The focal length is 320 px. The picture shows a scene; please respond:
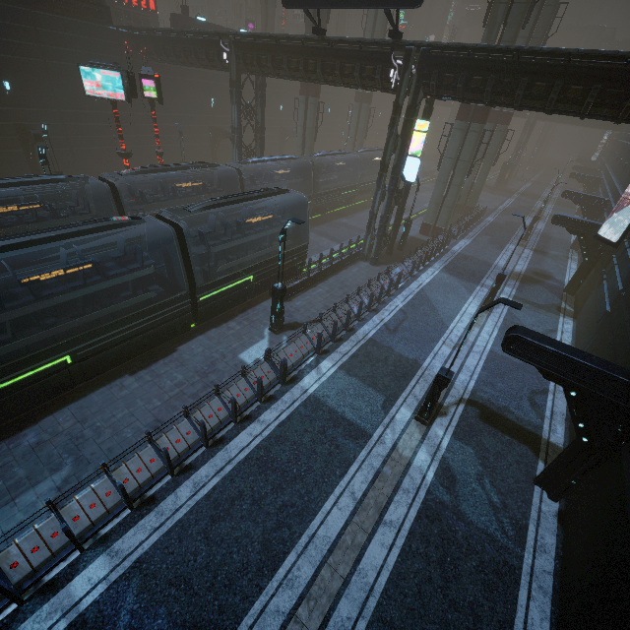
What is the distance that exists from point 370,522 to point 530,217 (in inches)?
1724

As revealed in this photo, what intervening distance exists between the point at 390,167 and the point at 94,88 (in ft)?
99.8

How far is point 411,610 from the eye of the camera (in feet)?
24.5

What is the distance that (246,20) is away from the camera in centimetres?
5009

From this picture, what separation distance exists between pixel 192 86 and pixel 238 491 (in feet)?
129

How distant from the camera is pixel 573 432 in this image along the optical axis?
39.4ft

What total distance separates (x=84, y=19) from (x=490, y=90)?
31.2 metres

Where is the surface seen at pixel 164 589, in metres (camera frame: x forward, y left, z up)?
(7.25, 3.46, -6.31)

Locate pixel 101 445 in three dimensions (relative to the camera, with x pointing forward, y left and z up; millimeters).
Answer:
(9773, 6612, -4047)

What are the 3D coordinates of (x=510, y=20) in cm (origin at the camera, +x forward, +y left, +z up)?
(2014, -1249, 1885)

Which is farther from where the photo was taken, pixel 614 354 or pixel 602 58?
pixel 602 58

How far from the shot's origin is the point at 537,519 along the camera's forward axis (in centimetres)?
952

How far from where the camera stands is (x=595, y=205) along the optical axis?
94.0ft

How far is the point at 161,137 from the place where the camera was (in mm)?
32906

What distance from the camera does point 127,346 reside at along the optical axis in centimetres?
1220

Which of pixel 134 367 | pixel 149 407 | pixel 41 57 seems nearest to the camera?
pixel 149 407

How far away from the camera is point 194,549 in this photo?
7914 mm

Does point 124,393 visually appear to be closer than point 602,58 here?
Yes

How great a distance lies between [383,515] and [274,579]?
3380 mm

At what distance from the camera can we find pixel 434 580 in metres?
7.99

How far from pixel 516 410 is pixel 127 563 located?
14019 millimetres

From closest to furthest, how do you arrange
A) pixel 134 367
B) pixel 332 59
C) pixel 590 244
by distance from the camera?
pixel 134 367
pixel 332 59
pixel 590 244

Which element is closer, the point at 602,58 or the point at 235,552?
the point at 235,552
